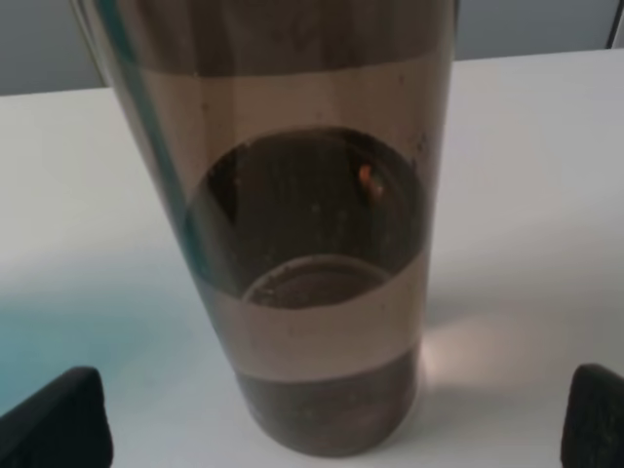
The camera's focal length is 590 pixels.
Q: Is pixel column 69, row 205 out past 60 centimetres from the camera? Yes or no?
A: No.
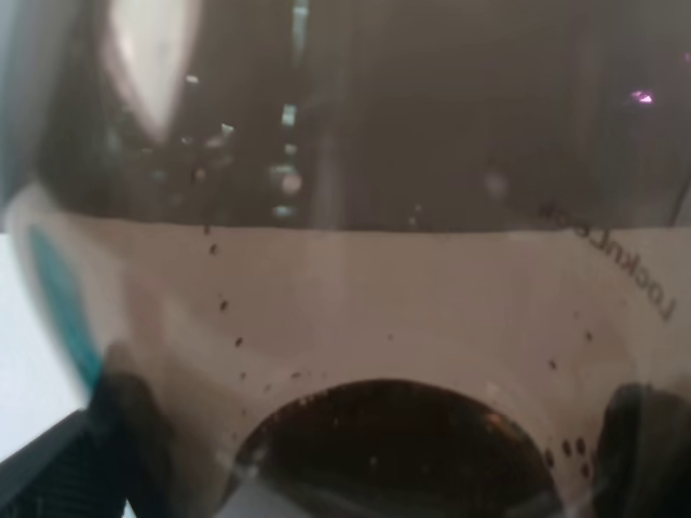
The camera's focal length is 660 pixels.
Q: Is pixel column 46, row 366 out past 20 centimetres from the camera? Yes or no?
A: Yes.
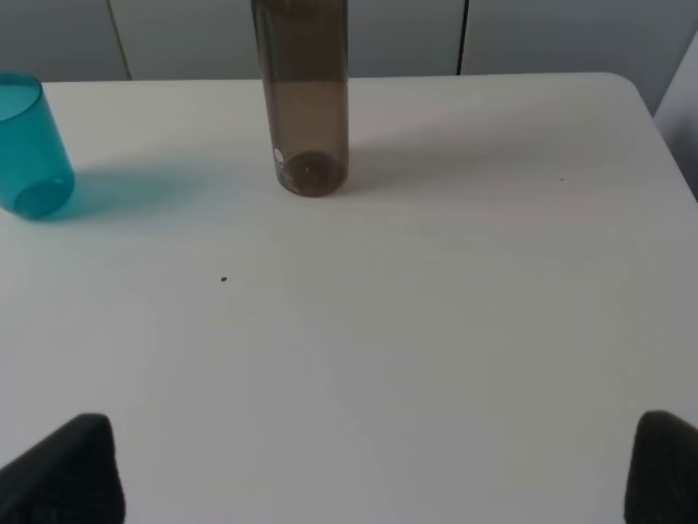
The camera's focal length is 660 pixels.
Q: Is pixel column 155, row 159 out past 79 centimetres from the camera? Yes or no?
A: No.
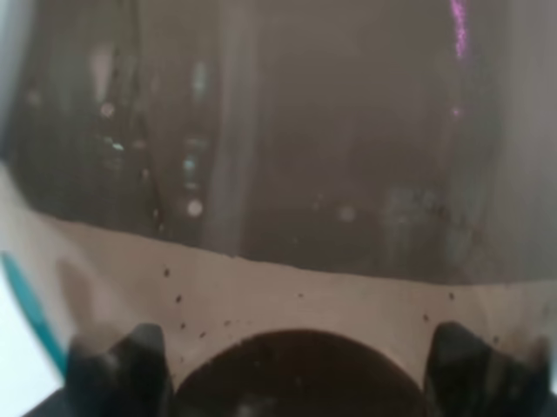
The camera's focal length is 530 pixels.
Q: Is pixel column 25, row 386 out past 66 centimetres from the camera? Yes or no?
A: No.
